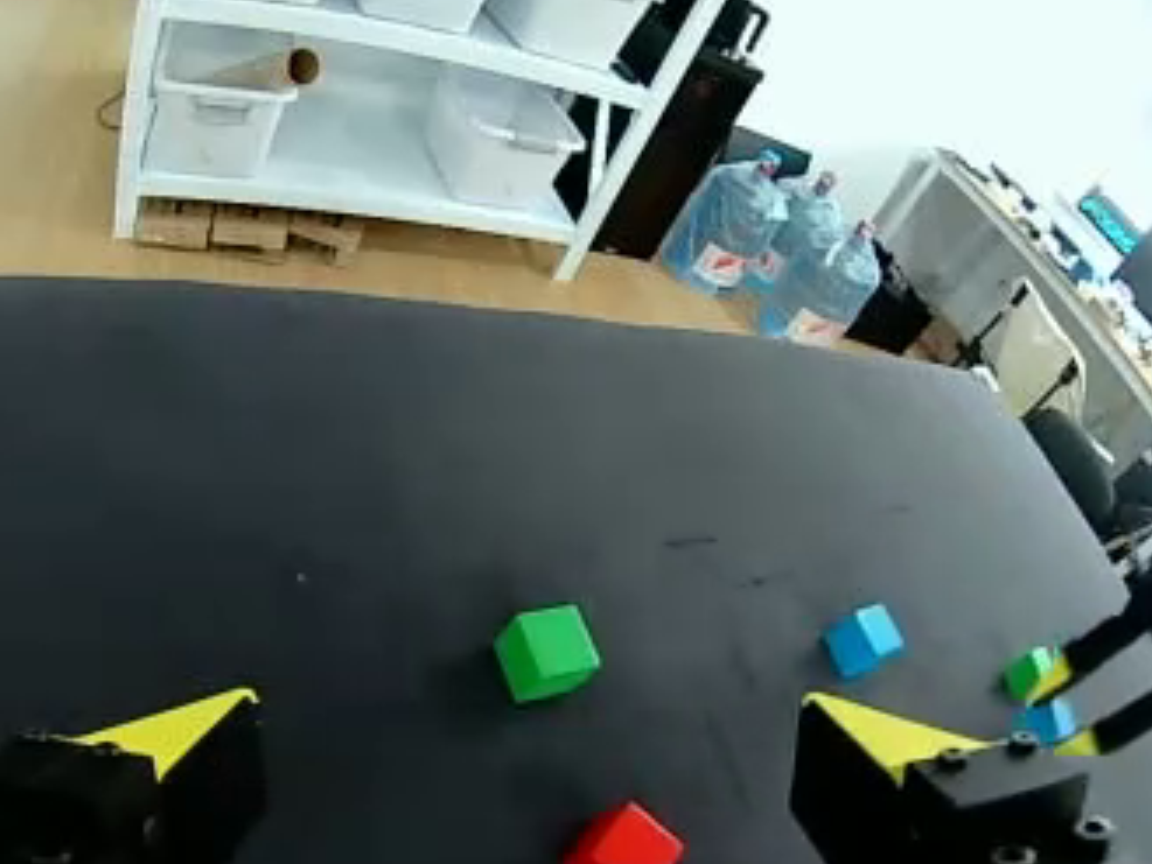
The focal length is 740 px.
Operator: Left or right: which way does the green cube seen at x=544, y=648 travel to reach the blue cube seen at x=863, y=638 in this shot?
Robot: right
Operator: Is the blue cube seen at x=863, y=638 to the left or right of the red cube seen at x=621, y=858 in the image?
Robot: right
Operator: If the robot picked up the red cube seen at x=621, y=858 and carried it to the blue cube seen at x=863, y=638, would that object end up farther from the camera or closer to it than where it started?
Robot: farther
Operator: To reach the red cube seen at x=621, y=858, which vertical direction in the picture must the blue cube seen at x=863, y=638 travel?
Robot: down
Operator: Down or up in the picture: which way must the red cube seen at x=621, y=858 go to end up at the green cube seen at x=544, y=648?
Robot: up
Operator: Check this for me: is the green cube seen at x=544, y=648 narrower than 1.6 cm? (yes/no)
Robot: no
